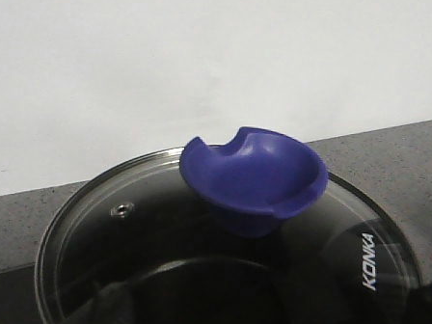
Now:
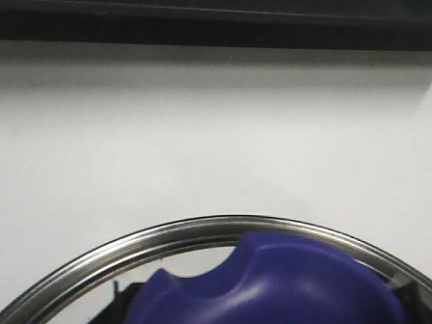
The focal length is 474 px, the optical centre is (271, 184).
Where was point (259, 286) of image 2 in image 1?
moved
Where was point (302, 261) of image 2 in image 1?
moved
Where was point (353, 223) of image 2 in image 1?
[246, 61]
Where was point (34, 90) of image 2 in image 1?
out of view
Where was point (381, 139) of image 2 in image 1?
out of view
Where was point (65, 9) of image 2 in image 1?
out of view
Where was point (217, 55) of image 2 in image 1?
out of view
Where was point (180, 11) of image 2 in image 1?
out of view
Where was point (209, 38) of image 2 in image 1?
out of view
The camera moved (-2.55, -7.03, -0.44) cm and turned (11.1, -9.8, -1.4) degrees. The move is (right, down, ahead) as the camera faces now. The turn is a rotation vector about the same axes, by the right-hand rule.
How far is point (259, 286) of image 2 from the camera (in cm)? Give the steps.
In image 1: it moved, so can't triangulate
Depth by eye ≈ 10.2 cm
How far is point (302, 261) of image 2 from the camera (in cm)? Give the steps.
In image 1: it moved, so can't triangulate
Depth by eye ≈ 10.7 cm
